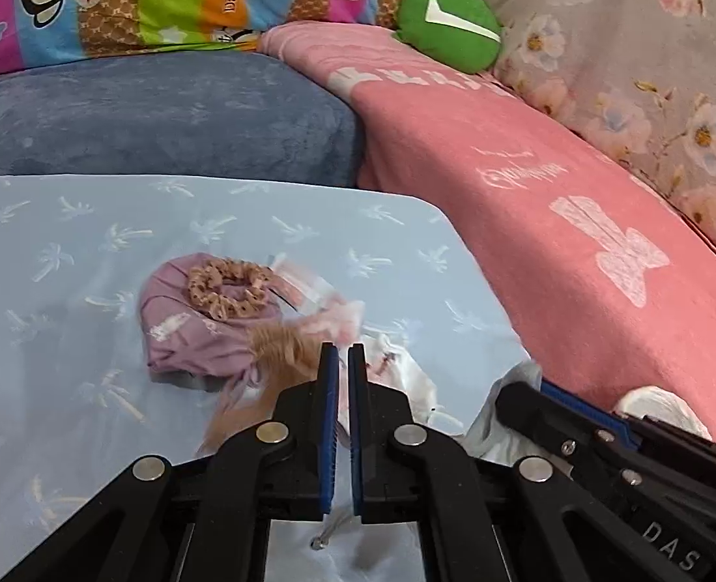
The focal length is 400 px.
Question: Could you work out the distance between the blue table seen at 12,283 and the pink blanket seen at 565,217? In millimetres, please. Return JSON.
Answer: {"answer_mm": 711}

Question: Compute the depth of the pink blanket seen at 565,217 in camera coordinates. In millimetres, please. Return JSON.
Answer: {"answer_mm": 554}

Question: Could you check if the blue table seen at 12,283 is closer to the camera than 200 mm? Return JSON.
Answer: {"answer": false}

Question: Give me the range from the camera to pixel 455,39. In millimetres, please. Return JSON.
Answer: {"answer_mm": 1024}

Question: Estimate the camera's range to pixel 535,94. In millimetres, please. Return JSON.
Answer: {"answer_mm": 1057}

